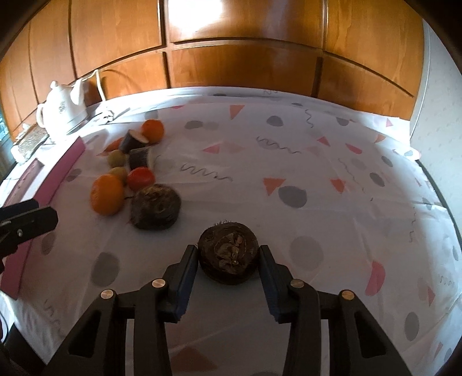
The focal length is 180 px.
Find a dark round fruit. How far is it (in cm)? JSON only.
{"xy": [228, 247], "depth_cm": 10.7}
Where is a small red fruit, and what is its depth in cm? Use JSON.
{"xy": [140, 178], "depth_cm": 16.4}
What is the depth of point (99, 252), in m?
0.123
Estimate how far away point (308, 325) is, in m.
0.049
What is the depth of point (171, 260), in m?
0.126
